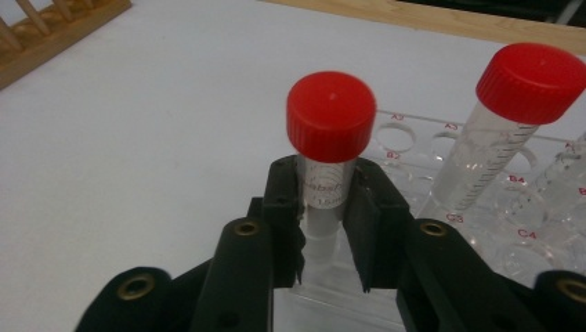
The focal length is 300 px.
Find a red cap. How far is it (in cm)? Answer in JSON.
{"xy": [331, 100], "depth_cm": 6.0}
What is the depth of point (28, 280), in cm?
17.5
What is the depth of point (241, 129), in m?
0.24
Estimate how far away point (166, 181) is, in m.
0.21
